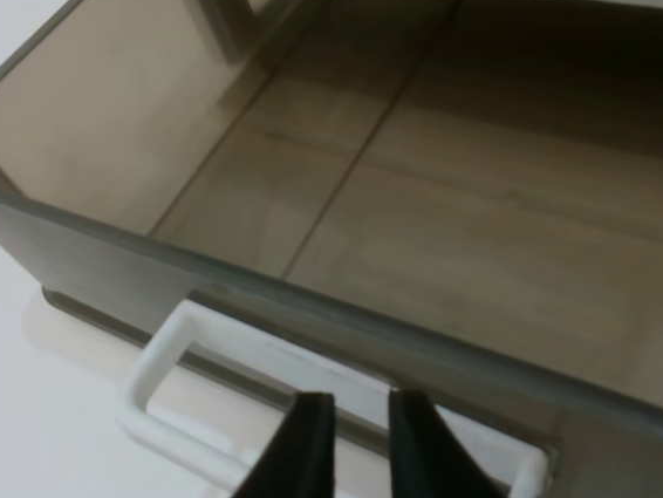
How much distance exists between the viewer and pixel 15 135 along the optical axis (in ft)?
0.84

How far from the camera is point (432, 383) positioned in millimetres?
160

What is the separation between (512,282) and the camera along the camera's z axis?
255 mm

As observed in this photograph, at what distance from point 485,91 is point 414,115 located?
34mm

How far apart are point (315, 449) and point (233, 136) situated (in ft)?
0.87

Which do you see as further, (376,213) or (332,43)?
(332,43)

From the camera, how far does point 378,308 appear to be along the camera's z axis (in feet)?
0.86

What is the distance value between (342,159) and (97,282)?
4.89 inches

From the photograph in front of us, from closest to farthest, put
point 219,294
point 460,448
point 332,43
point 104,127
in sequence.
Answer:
point 460,448, point 219,294, point 104,127, point 332,43

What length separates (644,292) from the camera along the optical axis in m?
0.24

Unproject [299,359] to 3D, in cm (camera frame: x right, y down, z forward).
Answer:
(-0.8, 2.9, 18.4)

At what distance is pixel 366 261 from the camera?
10.89 inches

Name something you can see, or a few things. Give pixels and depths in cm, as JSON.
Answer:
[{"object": "drawer floor", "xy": [457, 233], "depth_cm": 27.5}, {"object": "handle", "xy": [166, 347], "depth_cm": 19.6}]

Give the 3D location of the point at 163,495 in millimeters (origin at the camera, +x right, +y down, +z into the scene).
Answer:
(-56, 82, 237)

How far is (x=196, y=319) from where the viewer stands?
7.70 inches

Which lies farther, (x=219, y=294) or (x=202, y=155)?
(x=202, y=155)

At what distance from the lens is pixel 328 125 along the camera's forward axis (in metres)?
0.33

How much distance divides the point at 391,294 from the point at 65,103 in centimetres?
14.2
